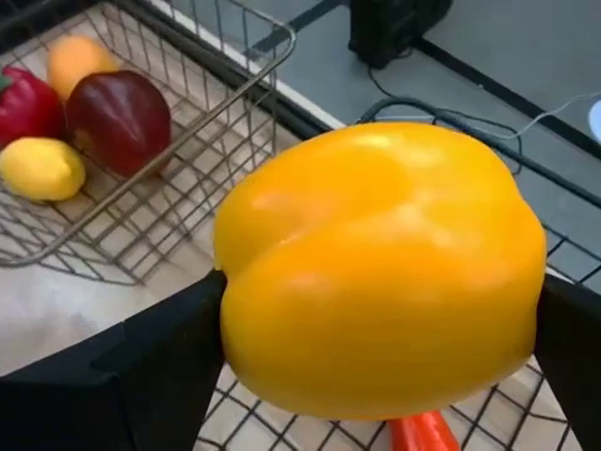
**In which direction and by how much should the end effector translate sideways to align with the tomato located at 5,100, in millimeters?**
288mm to the left

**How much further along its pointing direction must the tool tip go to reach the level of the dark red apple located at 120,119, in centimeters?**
22.6cm

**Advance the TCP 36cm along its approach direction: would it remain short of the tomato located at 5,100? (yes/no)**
no

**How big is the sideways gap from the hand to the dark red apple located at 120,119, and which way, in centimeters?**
18.8cm to the left

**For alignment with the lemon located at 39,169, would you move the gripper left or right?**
left

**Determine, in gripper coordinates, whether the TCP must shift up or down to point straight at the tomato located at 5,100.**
up

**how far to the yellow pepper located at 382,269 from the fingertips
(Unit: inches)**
1.2in

